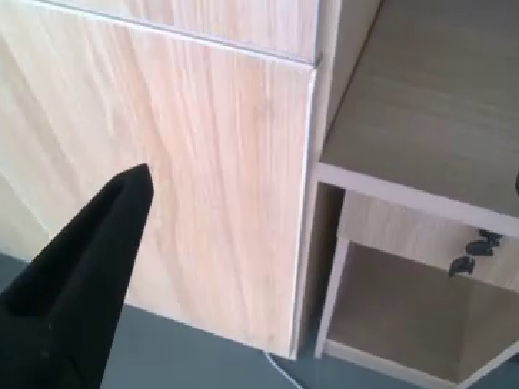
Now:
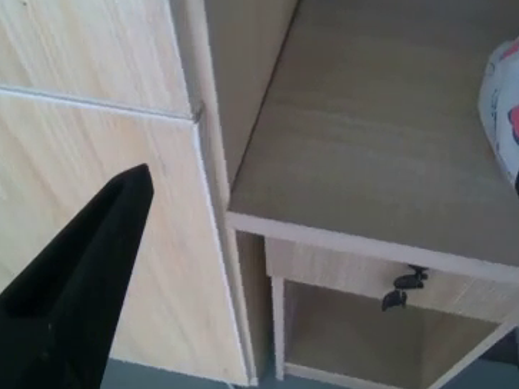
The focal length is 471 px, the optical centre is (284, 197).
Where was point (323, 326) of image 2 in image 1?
[367, 309]
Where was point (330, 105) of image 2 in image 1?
[418, 78]
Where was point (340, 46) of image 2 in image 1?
[429, 27]
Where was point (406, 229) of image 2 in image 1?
[486, 194]
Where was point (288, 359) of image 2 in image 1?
[329, 335]
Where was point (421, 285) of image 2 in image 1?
[491, 253]
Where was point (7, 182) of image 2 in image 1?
[120, 119]
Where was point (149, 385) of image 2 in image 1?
[192, 347]
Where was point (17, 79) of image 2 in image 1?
[162, 16]
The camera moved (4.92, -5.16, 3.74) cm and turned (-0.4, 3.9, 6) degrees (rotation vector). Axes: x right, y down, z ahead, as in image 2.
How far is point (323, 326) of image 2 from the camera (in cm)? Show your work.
Same point in image 1: (367, 309)
Lens distortion: small
With the camera's turn undone = (367, 309) rotated by (0.4, -3.9, -6) degrees = (345, 297)
Disparity in y = 297 - 326 = -29 px
Pixels from centre = 297 - 197 = 100 px
Depth = (focal length * move down - pixels from centre * move ahead) / disparity = (471 * (-5.16) - 100 * 3.74) / (-29) = (-2430.36 - 374) / (-29) = -2804.36 / (-29) = 96.7 cm
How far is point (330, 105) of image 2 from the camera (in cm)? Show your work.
Same point in image 1: (418, 78)
Lens distortion: small
With the camera's turn undone = (418, 78) rotated by (0.4, -3.9, -6) degrees = (371, 65)
Disparity in x = 371 - 330 = 41 px
Pixels from centre = 371 - 284 = 87 px
Depth = (focal length * move right - pixels from centre * move ahead) / disparity = (471 * 4.92 - 87 * 3.74) / 41 = (2317.32 - 325.38) / 41 = 1991.94 / 41 = 48.6 cm
